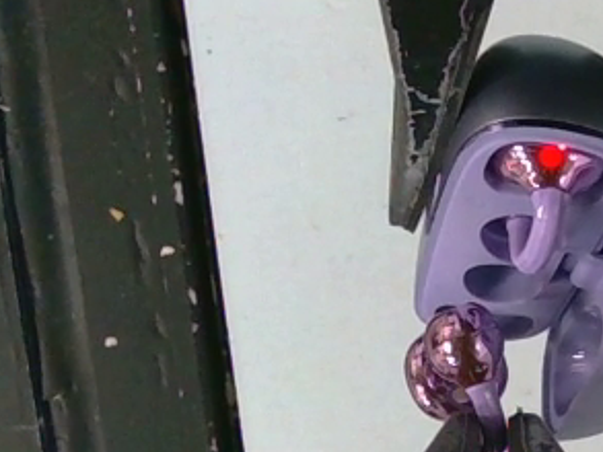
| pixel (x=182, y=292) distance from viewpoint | 330 mm |
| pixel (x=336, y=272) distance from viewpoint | 322 mm |
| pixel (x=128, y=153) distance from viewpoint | 332 mm |
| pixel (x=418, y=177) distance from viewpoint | 146 mm |
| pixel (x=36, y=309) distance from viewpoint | 338 mm |
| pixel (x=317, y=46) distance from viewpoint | 322 mm |
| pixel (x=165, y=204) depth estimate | 331 mm |
